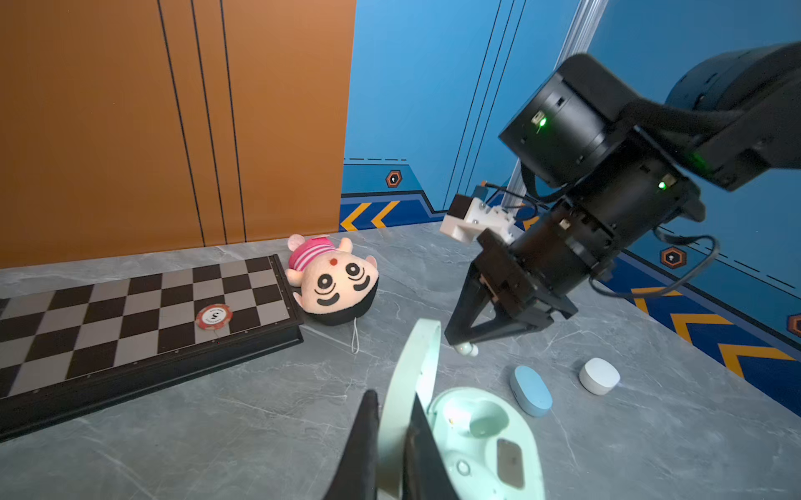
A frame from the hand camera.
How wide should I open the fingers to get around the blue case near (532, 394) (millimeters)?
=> 45 millimeters
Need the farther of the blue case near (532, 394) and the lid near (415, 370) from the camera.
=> The blue case
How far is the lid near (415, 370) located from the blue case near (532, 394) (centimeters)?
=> 36.5 centimeters
